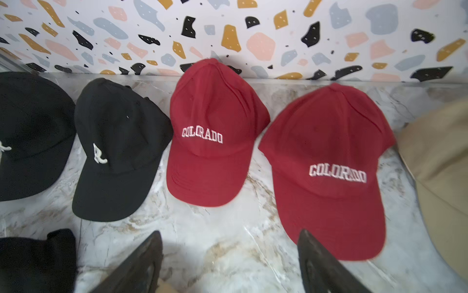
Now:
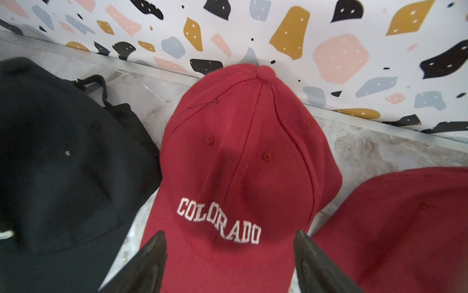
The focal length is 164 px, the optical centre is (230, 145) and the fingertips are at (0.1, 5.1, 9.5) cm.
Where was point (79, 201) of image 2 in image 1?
[134, 142]
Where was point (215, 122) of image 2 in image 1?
[192, 89]
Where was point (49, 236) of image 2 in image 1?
[122, 163]
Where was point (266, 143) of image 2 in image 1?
[217, 93]
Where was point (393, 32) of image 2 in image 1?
[278, 27]
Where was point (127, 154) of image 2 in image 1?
[154, 116]
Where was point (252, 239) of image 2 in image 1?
[219, 140]
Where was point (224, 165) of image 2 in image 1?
[199, 107]
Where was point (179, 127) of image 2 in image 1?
[176, 96]
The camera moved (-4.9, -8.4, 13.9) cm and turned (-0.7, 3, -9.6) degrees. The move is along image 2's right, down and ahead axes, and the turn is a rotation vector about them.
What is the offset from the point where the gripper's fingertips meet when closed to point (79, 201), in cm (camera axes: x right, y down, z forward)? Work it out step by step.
Match in image 1: (134, 142)
Lens distortion: small
Without the rotation = (134, 142) rotated by (0.7, -3, 9.6) degrees = (124, 123)
Parallax in y = 123 − 201 = -78 px
Pixels from centre = 123 − 145 = -22 px
Depth = (focal length × move down − pixels from centre × move ahead) ÷ parallax = (164 × (-8.4) − (-22) × 13.9) ÷ (-78) = (-1377.6 − (-305.8)) ÷ (-78) = -1071.8 ÷ (-78) = 13.7 cm
Right of the camera ≈ -12.7 cm
Down from the camera ≈ 4.3 cm
Offset = (right, down, depth) − fingertips = (-12.7, 4.3, 13.7) − (0.1, 5.1, 9.5) = (-12.8, -0.8, 4.2) cm
If I closed now, would that point be between the fingertips? no
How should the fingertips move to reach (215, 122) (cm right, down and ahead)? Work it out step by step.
Match in image 1: (192, 89)
Lens distortion: small, but non-square pixels can throw off triangulation
Depth ≈ 13.4 cm
Right of the camera = (x − centre x) × depth ÷ focal length = (215 − 230) × 13.4 ÷ 164 = -1.2 cm
Down from the camera = (y − centre y) × depth ÷ focal length = (122 − 145) × 13.4 ÷ 164 = -1.9 cm
Offset = (right, down, depth) − fingertips = (-1.2, -1.9, 13.4) − (0.1, 5.1, 9.5) = (-1.3, -7.0, 3.9) cm
If I closed now, would that point be between the fingertips? no
